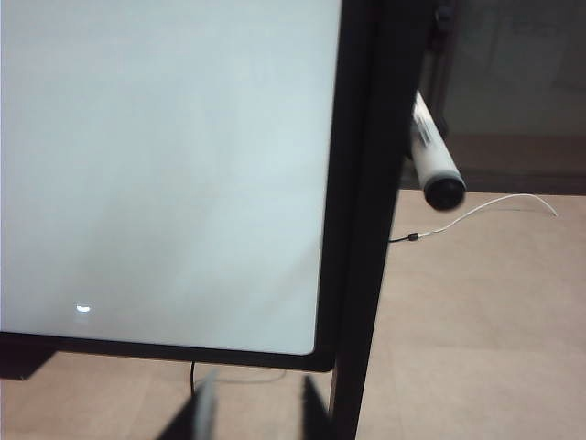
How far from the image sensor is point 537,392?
1084 mm

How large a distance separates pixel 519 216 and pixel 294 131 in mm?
1672

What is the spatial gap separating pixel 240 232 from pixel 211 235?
0.059 feet

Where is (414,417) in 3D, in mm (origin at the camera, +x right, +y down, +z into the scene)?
(280, 479, 1009)

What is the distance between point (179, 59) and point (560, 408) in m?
1.239

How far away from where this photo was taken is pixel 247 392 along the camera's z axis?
41.21 inches

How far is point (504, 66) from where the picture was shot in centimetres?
151.0

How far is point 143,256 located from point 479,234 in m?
1.501

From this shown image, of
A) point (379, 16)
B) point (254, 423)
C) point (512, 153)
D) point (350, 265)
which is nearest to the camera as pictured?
point (379, 16)

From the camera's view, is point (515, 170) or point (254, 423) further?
point (515, 170)

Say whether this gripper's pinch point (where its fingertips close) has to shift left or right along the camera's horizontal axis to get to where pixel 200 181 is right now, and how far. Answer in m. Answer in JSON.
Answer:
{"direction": "left", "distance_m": 0.046}

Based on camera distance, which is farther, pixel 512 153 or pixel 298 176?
pixel 512 153

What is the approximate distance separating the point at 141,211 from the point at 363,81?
0.149 metres

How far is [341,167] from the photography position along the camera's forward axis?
0.712ft

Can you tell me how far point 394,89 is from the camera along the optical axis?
0.622 ft

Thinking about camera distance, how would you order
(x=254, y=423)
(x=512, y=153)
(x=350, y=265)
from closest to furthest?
(x=350, y=265)
(x=254, y=423)
(x=512, y=153)

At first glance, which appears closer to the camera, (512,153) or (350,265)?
(350,265)

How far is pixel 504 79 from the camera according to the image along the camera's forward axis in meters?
1.535

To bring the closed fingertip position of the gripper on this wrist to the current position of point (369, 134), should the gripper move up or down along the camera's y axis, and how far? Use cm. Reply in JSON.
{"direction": "up", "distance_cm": 7.8}

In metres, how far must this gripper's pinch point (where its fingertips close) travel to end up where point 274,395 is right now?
1.029

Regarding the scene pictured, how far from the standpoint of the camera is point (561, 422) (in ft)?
3.321

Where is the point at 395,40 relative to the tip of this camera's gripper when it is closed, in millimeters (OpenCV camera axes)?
(50, -113, 83)

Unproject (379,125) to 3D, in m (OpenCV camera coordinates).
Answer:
(0.039, -0.045, 0.199)

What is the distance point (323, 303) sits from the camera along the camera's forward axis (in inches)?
10.74

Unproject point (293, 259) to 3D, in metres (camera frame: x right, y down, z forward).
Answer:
(-0.003, 0.026, 0.261)

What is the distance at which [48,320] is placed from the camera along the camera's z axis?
1.005ft

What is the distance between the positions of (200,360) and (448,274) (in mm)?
1224
